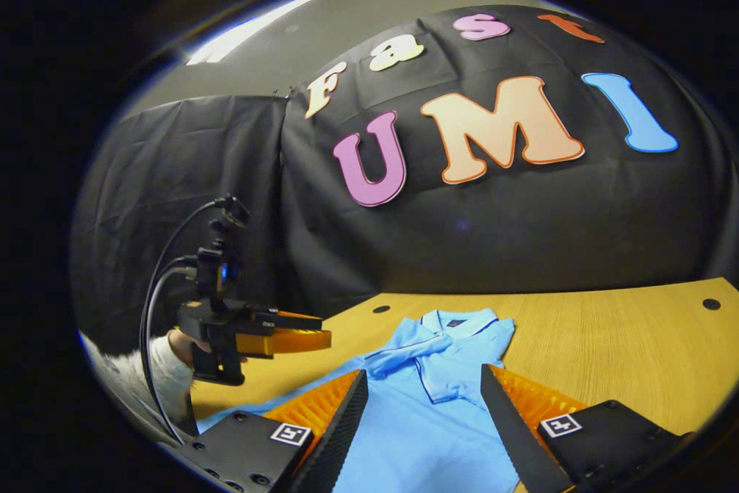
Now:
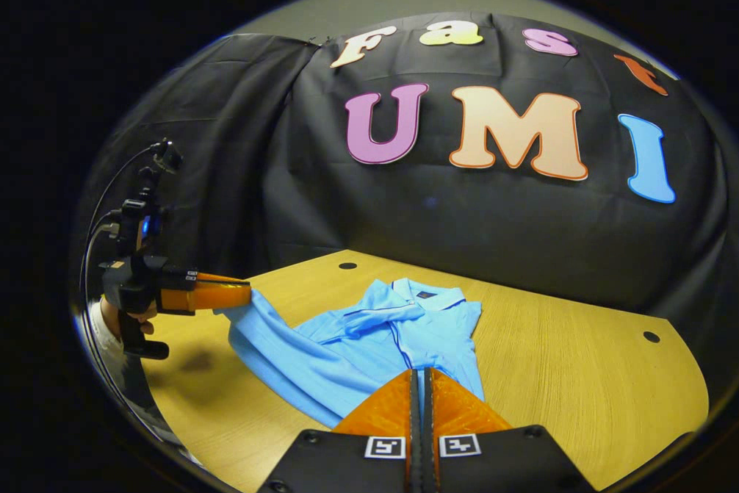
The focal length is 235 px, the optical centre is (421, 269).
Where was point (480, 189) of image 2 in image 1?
[485, 200]
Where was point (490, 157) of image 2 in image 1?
[481, 164]
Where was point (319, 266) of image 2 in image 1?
[354, 315]
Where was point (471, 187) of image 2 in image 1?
[476, 200]
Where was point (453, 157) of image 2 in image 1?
[446, 176]
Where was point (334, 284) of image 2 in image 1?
[369, 329]
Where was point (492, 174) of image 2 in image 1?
[490, 180]
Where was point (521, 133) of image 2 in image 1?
[500, 128]
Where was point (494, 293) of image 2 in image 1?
[530, 304]
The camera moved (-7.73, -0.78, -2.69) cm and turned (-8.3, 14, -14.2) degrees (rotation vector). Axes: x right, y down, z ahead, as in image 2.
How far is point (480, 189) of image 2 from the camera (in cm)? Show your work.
In image 1: (485, 200)
Lens distortion: too large to triangulate
Estimated depth ≈ 56.6 cm
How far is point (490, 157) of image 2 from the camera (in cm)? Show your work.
In image 1: (481, 164)
Lens distortion: too large to triangulate
Estimated depth ≈ 52.4 cm
